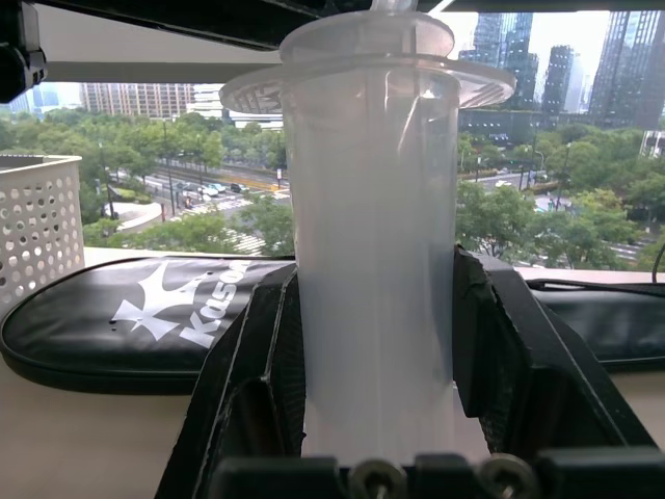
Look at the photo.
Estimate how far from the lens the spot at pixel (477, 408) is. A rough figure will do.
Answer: Its depth is about 0.08 meters.
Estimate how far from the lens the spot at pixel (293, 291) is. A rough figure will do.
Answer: Its depth is about 0.09 meters.
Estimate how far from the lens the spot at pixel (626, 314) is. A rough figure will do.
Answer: Its depth is about 0.34 meters.
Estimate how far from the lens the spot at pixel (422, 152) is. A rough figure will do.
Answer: Its depth is about 0.08 meters.
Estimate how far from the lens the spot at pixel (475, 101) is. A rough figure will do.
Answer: Its depth is about 0.09 meters.
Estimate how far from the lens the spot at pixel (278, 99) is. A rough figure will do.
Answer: Its depth is about 0.09 meters.
